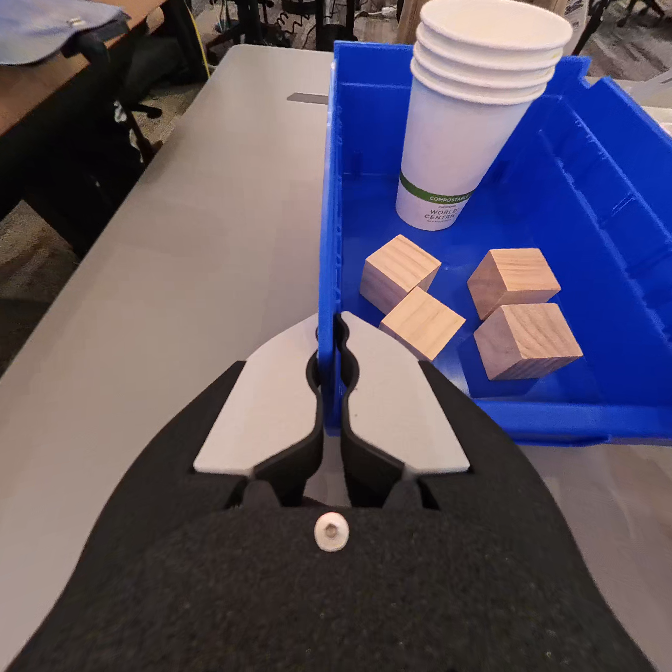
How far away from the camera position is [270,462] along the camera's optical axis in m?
0.064

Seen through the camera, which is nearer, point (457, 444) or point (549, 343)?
point (457, 444)

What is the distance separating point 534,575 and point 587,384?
0.700 ft

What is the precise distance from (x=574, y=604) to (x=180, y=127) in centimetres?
48.0

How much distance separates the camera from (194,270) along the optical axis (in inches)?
9.45

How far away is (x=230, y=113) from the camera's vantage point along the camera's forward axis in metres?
0.366

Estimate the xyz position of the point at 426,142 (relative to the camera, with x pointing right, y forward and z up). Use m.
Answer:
(0.066, 0.208, 0.142)

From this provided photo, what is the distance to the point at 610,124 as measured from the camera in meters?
0.205

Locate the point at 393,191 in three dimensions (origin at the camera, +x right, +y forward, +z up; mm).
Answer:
(60, 296, 151)

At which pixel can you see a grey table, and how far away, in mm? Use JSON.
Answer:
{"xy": [164, 291], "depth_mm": 229}

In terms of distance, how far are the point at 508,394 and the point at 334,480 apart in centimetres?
13.1

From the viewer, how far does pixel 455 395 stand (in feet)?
0.268

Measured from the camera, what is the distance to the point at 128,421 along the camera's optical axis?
179 millimetres

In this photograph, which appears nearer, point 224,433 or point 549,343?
point 224,433

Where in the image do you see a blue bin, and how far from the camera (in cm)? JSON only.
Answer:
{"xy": [599, 225], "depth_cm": 20.6}

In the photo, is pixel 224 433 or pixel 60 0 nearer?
pixel 224 433

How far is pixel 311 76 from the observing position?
1.403 feet

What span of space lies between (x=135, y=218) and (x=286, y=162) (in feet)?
0.547

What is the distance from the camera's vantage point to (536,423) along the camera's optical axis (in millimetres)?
135
